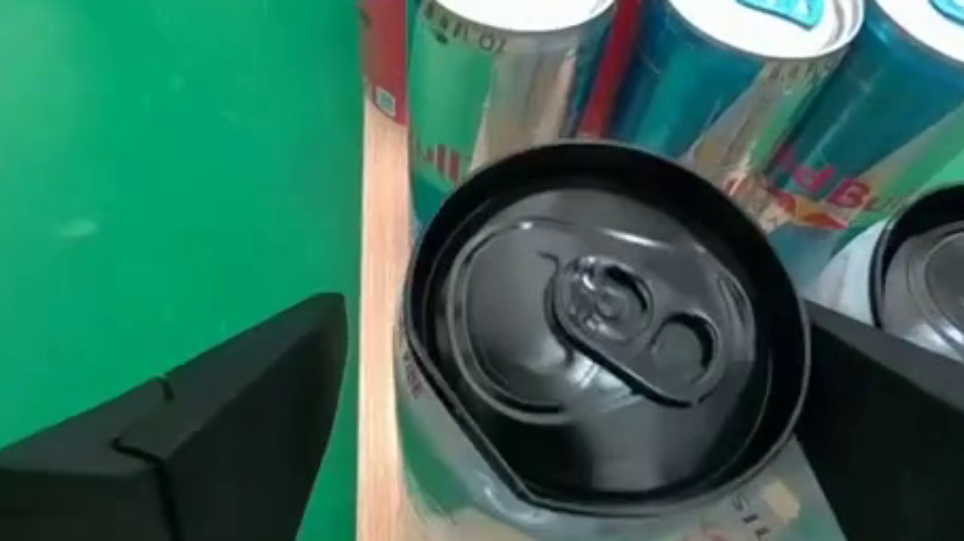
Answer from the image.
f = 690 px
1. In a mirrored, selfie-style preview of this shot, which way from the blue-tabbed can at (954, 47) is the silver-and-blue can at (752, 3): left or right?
Right.
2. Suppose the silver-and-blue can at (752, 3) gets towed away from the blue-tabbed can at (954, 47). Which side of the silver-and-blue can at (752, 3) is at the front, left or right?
Left.
